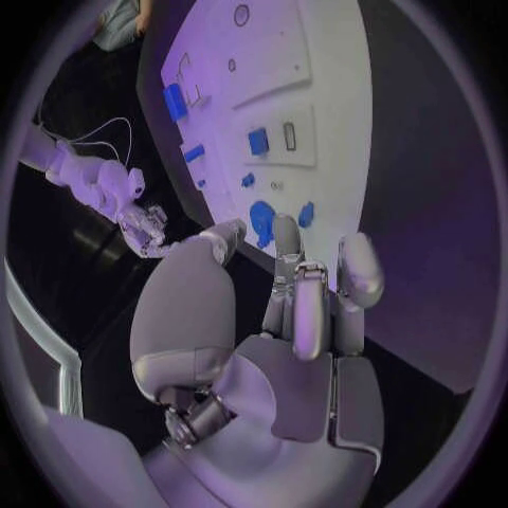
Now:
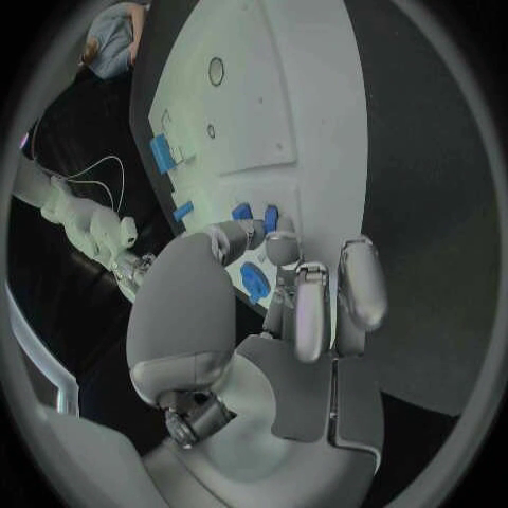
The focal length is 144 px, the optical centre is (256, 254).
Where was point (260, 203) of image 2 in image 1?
[276, 123]
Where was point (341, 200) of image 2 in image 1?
[351, 113]
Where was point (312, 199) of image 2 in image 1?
[325, 114]
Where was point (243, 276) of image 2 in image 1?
[252, 215]
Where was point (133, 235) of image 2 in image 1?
[141, 185]
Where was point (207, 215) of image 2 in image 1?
[219, 155]
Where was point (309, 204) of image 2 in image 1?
[322, 120]
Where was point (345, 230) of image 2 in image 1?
[356, 142]
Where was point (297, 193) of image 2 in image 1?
[312, 109]
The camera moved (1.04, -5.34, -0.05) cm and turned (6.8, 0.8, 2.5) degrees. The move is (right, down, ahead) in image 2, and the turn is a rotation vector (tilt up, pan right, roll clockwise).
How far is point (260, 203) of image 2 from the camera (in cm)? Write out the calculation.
Match in image 1: (276, 123)
Lens distortion: too large to triangulate
Depth ~ 13.9 cm
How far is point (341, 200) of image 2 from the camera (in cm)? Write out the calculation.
Match in image 1: (351, 113)
Lens distortion: too large to triangulate
Depth ~ 9.2 cm
